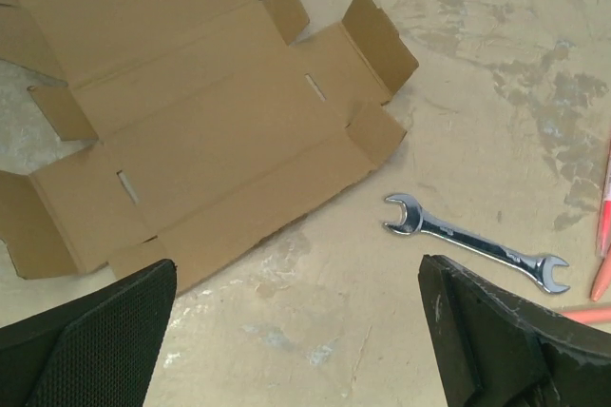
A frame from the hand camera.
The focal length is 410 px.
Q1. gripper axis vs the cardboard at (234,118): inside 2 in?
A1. No.

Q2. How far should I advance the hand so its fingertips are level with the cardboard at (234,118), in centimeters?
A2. 19.6 cm.

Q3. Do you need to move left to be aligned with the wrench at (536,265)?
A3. No.

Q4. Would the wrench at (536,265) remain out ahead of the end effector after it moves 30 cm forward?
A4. No.

